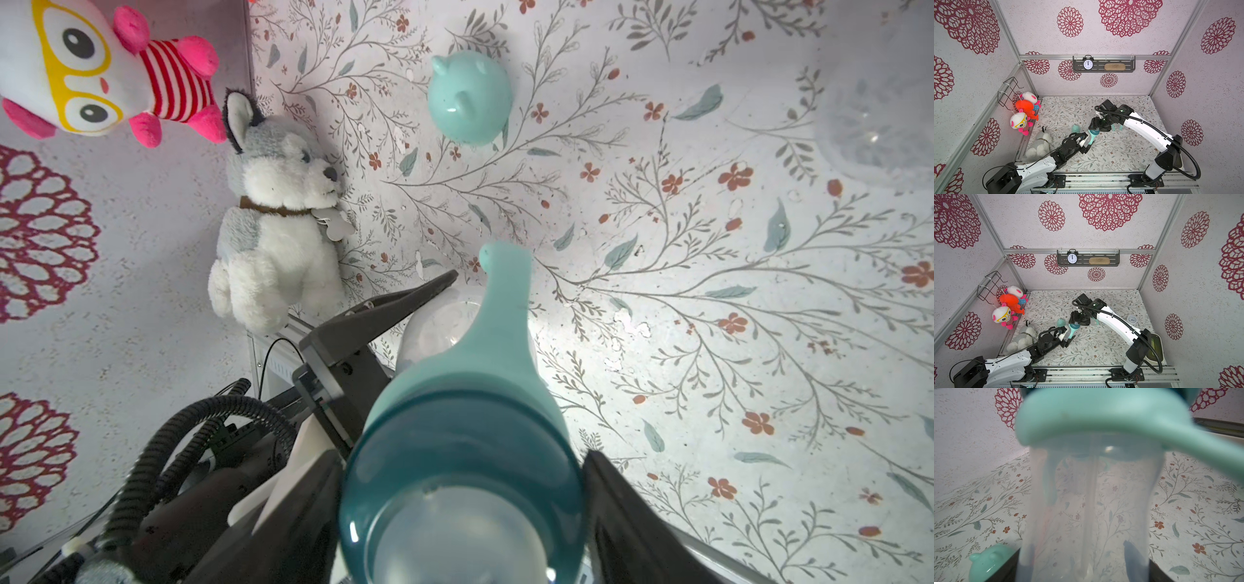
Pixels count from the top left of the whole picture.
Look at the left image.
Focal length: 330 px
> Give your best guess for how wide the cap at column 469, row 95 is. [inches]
2.8
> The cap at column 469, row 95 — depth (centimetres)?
25.2
